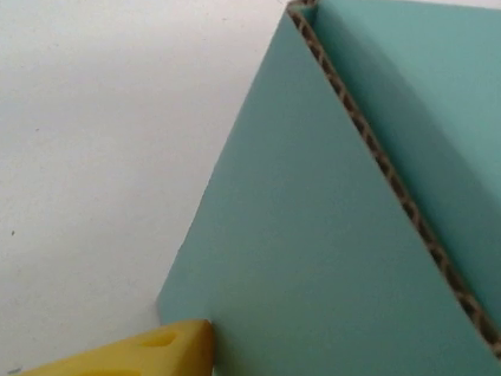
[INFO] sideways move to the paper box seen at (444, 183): right: 1.3 cm
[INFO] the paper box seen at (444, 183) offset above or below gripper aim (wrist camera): up: 4.9 cm
